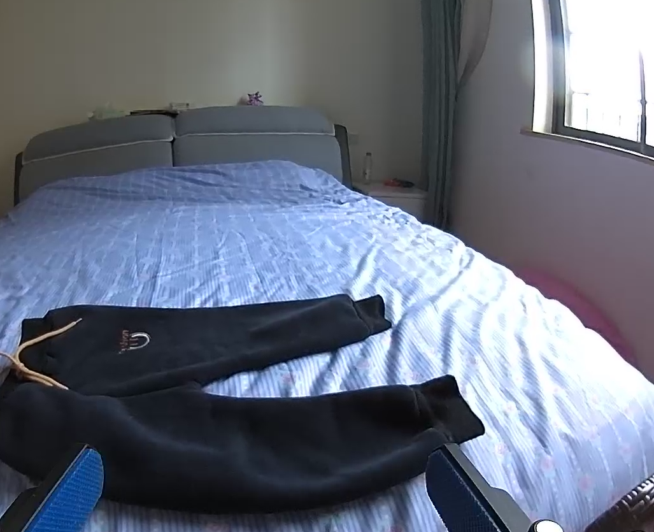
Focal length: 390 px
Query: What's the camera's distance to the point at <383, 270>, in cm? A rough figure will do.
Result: 78 centimetres.
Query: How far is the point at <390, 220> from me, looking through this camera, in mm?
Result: 1259 millimetres.
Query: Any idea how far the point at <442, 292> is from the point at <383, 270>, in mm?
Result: 131 millimetres.
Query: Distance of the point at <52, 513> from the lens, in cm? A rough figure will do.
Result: 6 centimetres.
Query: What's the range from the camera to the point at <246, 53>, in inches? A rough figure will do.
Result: 84 inches.
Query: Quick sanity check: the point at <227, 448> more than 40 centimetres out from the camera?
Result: No.
